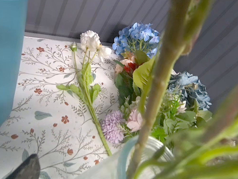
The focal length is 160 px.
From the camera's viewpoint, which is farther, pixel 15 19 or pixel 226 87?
pixel 226 87

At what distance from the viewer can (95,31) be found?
57.4 cm

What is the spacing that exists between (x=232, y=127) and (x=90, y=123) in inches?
12.48

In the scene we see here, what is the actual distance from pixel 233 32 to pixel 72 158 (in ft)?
2.434

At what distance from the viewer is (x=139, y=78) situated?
1.423 ft

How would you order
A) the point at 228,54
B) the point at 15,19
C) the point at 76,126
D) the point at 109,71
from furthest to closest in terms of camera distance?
1. the point at 228,54
2. the point at 109,71
3. the point at 76,126
4. the point at 15,19

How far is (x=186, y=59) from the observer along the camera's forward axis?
0.821 metres

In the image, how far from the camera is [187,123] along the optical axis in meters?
0.340

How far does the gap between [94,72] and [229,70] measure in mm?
578

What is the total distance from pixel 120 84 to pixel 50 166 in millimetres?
277

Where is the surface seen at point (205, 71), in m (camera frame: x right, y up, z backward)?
(0.396, 0.084, -0.762)

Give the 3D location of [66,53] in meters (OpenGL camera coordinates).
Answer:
(-0.152, 0.097, -0.451)

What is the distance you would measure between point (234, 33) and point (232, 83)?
19.1 cm

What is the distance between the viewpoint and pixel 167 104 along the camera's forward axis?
355 mm

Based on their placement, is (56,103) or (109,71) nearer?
(56,103)

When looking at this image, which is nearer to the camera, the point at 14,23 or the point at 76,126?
the point at 14,23

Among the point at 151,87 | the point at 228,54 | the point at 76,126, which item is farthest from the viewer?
the point at 228,54

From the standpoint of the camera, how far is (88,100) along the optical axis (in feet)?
1.259

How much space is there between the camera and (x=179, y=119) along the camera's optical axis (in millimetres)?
341

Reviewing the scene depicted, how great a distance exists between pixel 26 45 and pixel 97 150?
0.294 meters

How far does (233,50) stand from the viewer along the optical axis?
674 mm

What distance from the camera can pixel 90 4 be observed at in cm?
47.3

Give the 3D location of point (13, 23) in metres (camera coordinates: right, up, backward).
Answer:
(-0.103, 0.060, -0.145)
